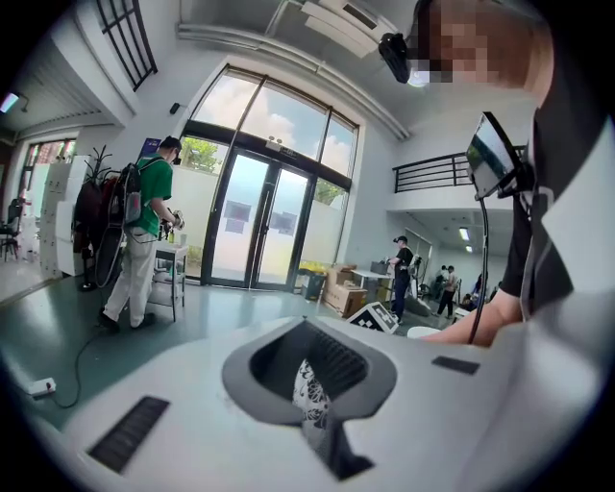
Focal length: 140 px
camera-to-point at x=222, y=211 distance: 2.07 meters
the point at x=388, y=159 or the point at x=299, y=155 in front: the point at x=299, y=155
true distance the point at x=223, y=294 to the point at x=309, y=190: 2.31 meters
dist the point at x=388, y=159 to the point at x=244, y=211: 3.68 meters
the point at x=223, y=294 vs the point at x=309, y=190 nearer: the point at x=223, y=294
farther of the point at x=356, y=219 and the point at x=244, y=211: the point at x=356, y=219
